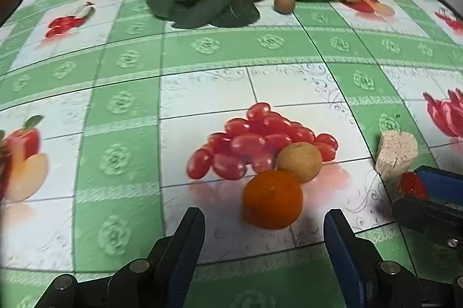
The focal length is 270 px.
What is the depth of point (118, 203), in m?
0.138
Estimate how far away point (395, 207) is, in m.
0.128
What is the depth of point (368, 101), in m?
0.202
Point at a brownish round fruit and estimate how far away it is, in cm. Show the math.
Position in the image: (301, 159)
Opposite edges: (282, 149), (319, 171)
Apparent size = sqrt((319 - 282)**2 + (171 - 149)**2) = 43 px
Real size ~ 2.4 cm
Distance from the camera = focal length * real size / apparent size = 270 * 2.4 / 43 = 15.1 cm
